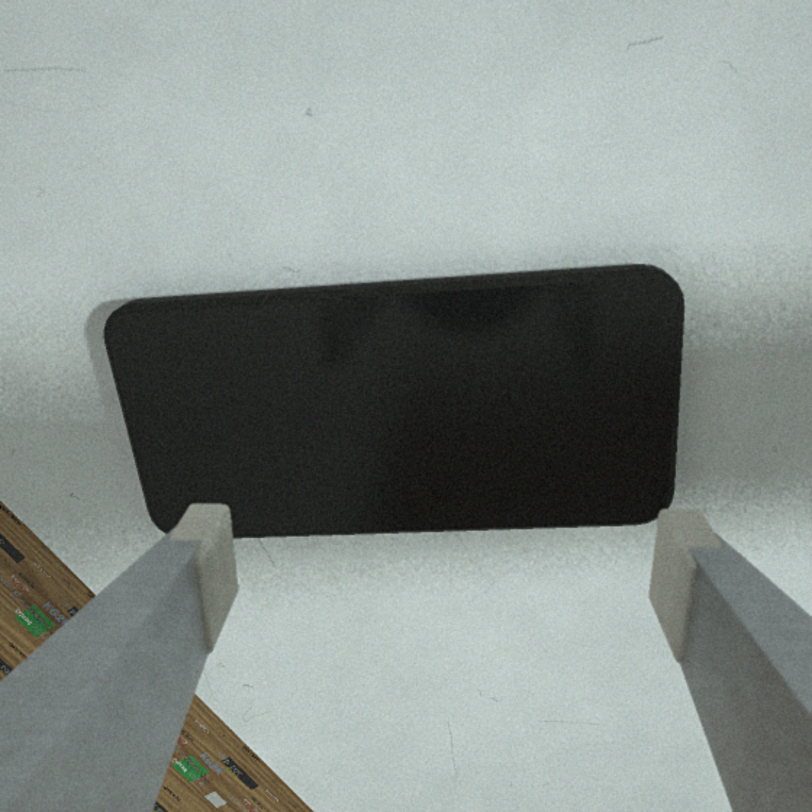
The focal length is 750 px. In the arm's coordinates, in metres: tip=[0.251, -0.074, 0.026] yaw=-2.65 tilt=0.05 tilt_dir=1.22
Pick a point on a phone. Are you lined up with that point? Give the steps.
Phone: at (408, 402)
Where the gripper would land: (450, 415)
Gap right in the image ≈ -0.011 m
Gap up in the image ≈ 0.003 m
Image right, in the arm's axes = (cos(yaw), sin(yaw)) = (cos(-2.65), sin(-2.65)) = (-0.882, -0.472)
Image up, in the arm's axes = (-sin(yaw), cos(yaw)) = (0.472, -0.882)
Move = gap right * image right + gap up * image up = -0.011 * (-0.882, -0.472) + 0.003 * (0.472, -0.882) = (0.011, 0.003) m
New position = tip + move = (0.251, -0.074) + (0.011, 0.003) = (0.262, -0.071) m
Length of the move = sqrt(0.011^2 + 0.003^2) = 0.011 m
Lined up (within 0.02 m)? 0.011 < 0.02, so yes
